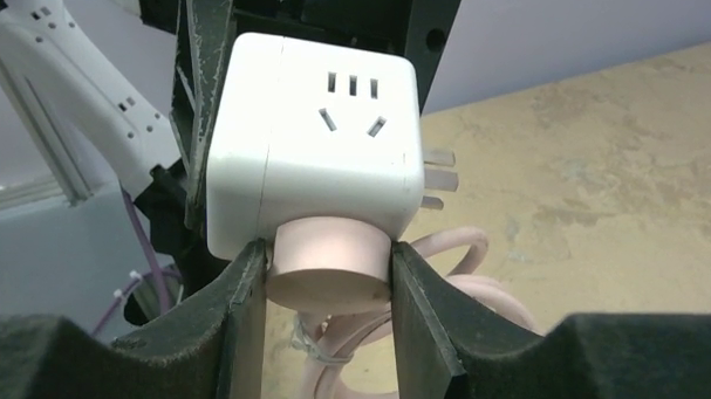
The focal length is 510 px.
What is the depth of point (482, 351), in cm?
6.2
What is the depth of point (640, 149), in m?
0.567
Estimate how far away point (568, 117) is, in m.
0.658
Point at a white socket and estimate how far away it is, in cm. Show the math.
Position in the image: (316, 139)
Edge pixels: (210, 146), (421, 146)
Span in the image = 421 − 210 = 211 px
Actual span ≈ 5.5 cm
Depth = focal length × actual span ÷ span in the image = 510 × 5.5 ÷ 211 = 13.3 cm
